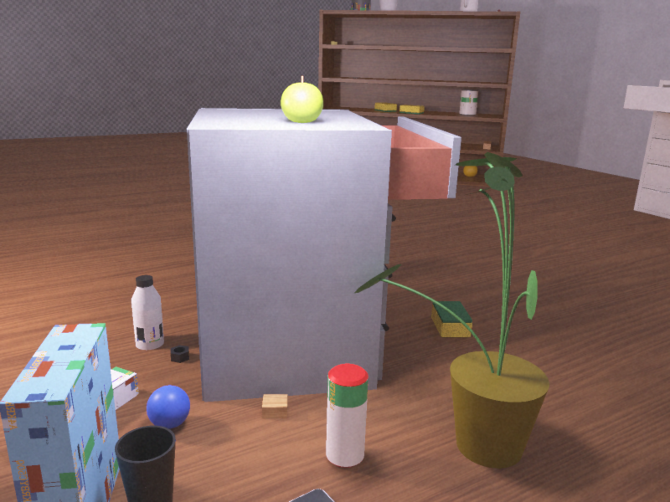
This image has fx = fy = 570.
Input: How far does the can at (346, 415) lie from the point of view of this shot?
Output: roughly 74 centimeters
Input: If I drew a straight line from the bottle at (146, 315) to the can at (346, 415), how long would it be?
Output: roughly 48 centimeters
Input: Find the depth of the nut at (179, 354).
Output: roughly 101 centimeters
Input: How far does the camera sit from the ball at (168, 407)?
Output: roughly 81 centimeters
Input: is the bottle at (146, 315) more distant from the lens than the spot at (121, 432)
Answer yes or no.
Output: yes
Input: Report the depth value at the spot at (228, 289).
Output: roughly 85 centimeters
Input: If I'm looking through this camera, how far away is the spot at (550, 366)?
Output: roughly 104 centimeters
